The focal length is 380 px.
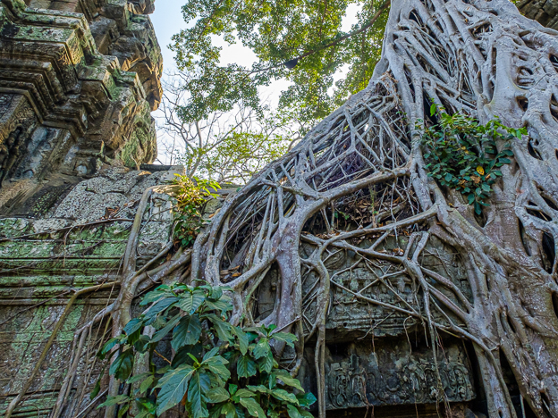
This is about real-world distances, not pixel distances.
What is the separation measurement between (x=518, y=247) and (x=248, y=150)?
17.9 ft

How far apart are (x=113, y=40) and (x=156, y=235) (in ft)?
10.2

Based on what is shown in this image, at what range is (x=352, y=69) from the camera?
21.5 feet

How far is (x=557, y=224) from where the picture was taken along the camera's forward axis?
1.78m

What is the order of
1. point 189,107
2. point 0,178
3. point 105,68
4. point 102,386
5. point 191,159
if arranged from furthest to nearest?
1. point 191,159
2. point 189,107
3. point 105,68
4. point 0,178
5. point 102,386

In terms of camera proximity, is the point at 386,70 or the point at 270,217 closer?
the point at 270,217

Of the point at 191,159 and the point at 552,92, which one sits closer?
the point at 552,92

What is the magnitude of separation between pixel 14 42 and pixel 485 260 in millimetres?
3639

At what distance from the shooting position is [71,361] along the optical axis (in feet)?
6.56

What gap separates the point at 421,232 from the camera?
214 centimetres

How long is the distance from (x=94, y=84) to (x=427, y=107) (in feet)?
9.16

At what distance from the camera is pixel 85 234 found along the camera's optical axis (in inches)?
97.4

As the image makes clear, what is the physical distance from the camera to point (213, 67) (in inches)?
234

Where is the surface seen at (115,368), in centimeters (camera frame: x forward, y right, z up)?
(160, -61, -61)

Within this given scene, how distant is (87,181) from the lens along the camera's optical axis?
300 centimetres

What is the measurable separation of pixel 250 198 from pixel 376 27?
556 centimetres

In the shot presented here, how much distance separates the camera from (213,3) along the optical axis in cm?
636

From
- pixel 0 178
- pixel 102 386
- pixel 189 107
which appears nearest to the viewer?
pixel 102 386

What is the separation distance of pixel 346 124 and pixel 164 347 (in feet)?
6.47

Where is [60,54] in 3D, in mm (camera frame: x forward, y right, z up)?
(3117, -1646, 1206)

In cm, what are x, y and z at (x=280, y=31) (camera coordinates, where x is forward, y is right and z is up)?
(650, 6, 312)

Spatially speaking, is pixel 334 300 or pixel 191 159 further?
pixel 191 159

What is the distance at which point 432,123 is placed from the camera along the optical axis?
110 inches
